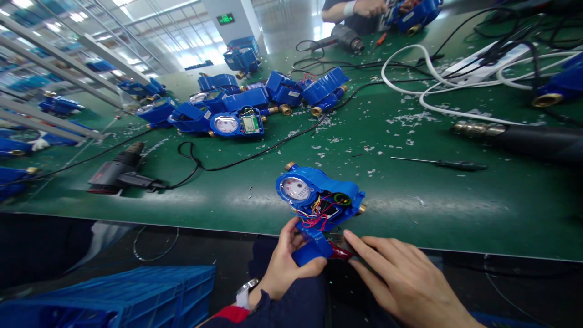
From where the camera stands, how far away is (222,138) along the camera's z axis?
0.50m

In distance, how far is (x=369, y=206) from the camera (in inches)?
11.40

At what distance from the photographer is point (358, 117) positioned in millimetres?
424

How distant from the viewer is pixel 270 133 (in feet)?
1.52

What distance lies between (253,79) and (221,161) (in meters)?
0.65

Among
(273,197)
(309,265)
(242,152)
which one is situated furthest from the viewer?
(242,152)

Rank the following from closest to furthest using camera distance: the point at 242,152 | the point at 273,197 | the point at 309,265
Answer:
the point at 309,265 < the point at 273,197 < the point at 242,152

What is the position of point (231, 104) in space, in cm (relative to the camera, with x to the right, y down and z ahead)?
(-17.9, -25.7, 44.2)

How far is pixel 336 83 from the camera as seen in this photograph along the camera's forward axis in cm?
40.4

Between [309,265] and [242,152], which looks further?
[242,152]

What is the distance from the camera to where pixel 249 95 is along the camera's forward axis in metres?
0.44

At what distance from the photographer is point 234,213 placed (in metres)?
0.34

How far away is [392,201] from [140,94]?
127.4 cm

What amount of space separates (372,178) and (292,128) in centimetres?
30.0

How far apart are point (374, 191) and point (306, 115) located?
36.9 centimetres

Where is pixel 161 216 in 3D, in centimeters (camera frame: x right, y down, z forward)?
(-33.6, 17.7, 37.4)

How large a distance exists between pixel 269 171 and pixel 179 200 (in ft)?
0.89

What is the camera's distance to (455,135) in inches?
13.12

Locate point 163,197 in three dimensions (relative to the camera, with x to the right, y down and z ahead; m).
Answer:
(-0.366, 0.123, 0.414)

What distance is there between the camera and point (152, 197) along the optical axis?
1.382 feet

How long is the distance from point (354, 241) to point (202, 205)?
1.186 feet
